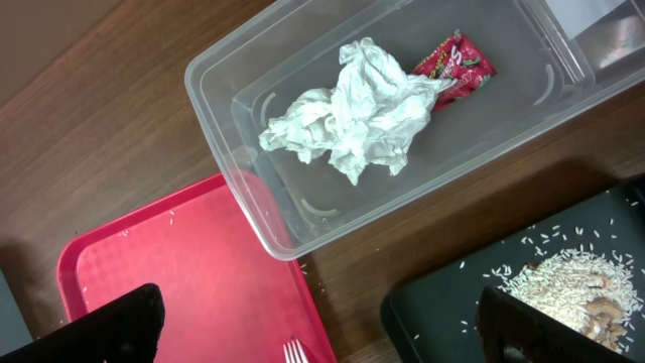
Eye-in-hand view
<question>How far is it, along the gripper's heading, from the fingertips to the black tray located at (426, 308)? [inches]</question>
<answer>6.8 in</answer>
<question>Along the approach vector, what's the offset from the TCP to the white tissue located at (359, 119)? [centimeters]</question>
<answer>22.9 cm</answer>
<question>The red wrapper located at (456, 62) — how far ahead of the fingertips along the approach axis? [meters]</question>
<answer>0.255 m</answer>
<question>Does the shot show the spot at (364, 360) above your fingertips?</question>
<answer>No</answer>
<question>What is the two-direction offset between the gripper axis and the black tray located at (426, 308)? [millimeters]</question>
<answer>Right 106 mm, down 179 mm</answer>
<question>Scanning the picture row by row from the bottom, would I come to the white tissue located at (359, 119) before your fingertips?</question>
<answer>No</answer>
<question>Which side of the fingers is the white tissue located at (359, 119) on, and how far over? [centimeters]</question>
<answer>Right 3.5 cm</answer>
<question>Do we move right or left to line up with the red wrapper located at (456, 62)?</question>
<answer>Right</answer>
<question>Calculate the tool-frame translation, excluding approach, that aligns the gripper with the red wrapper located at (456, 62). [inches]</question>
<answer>Right 5.0 in, up 1.8 in</answer>
